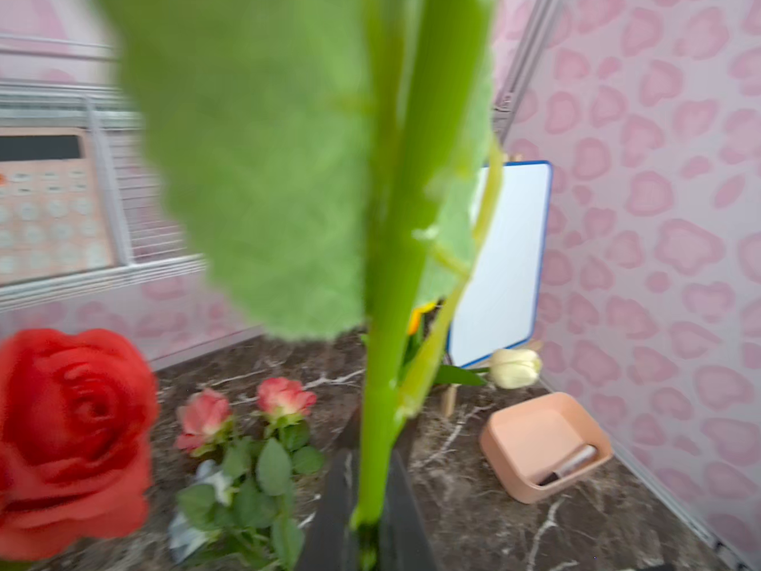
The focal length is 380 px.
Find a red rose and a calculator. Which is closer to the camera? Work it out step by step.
Red rose: at (49, 443), depth ~ 13.3 cm
Calculator: at (31, 201), depth ~ 31.6 cm
Depths: 13.3 < 31.6
Answer: red rose
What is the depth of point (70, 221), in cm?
33.2
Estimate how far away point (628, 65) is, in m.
0.636
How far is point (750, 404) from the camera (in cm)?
59.3
